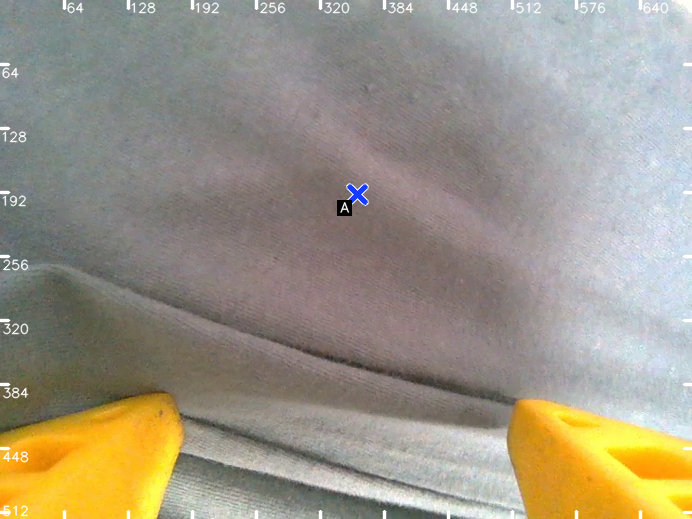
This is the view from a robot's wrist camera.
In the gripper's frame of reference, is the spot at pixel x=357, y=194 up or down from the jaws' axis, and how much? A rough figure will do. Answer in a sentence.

For the arm to point straight at the spot at pixel x=357, y=194, its up/down shift in the gripper's own frame is 4 cm up.

